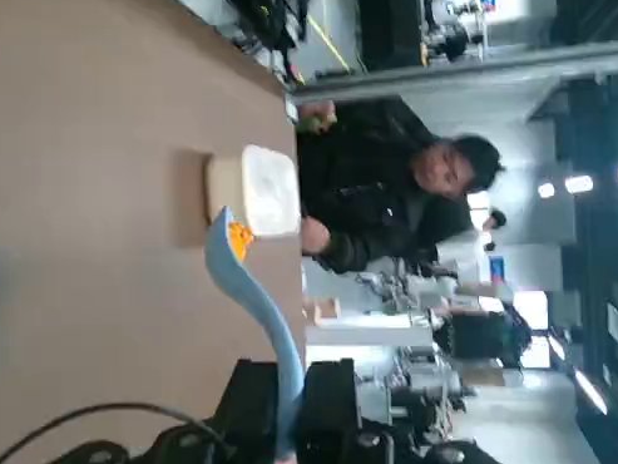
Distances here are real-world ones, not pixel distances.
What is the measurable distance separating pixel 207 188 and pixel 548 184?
7.249 m

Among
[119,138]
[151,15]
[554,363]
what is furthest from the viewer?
[554,363]

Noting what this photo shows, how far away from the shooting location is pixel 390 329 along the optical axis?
8.225ft

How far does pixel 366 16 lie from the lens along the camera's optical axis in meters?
5.273

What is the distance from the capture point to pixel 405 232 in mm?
1588

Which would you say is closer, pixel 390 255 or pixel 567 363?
pixel 390 255

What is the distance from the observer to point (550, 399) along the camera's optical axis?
277.63 inches

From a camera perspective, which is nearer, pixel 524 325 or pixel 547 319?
pixel 524 325

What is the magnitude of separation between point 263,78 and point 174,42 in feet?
0.957

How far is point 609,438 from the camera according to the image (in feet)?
21.951

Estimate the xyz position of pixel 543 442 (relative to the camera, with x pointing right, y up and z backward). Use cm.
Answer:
(358.4, -321.3, -723.9)

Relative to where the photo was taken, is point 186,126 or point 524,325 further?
point 524,325

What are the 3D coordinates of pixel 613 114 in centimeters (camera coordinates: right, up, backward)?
(412.3, 158.7, -636.5)

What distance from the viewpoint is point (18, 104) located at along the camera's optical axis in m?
0.365

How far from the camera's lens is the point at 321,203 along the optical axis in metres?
1.614

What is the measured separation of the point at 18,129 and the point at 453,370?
2.423 metres

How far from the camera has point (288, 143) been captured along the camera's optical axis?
3.181 feet

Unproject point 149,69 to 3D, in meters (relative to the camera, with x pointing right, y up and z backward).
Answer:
(-0.172, 0.176, -0.528)

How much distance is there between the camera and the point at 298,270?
0.988 meters

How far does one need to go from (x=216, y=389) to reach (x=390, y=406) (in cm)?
685.0

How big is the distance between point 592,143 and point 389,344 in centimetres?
565.9

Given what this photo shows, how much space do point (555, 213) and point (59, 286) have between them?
7545 millimetres

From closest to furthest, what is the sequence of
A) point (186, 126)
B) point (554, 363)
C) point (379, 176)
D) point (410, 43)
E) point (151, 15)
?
point (151, 15), point (186, 126), point (379, 176), point (410, 43), point (554, 363)
